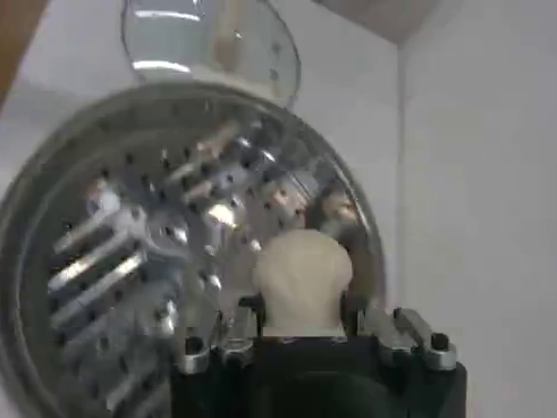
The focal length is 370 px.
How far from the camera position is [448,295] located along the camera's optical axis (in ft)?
1.715

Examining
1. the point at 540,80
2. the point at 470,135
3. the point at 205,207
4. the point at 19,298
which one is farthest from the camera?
the point at 470,135

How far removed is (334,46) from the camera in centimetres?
70.6

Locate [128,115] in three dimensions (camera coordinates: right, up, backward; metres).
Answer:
(-0.120, 0.075, -0.299)

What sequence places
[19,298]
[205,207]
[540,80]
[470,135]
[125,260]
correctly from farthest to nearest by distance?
[470,135] → [540,80] → [205,207] → [125,260] → [19,298]

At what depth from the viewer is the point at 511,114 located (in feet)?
1.665

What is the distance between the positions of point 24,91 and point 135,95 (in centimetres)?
28.2

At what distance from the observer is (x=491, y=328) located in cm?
45.0

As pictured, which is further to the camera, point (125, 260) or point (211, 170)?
point (211, 170)

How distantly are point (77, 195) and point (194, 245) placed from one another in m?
0.106

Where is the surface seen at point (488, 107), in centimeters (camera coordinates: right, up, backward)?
(31.5, 15.2, -54.6)

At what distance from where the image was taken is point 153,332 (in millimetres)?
306

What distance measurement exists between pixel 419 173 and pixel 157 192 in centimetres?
47.1

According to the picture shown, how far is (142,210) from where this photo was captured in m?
0.331

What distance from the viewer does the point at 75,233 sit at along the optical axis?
0.996 ft

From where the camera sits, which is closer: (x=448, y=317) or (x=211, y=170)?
(x=211, y=170)

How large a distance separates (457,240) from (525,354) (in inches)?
6.96

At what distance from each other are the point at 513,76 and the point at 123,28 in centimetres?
56.8

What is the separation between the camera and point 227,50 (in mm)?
572

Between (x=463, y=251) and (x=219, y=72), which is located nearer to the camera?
(x=463, y=251)

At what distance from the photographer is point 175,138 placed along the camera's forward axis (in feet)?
1.192

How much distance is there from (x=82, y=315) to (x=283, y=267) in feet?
0.597

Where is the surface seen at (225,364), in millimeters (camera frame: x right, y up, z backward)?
(-18, -52, -123)
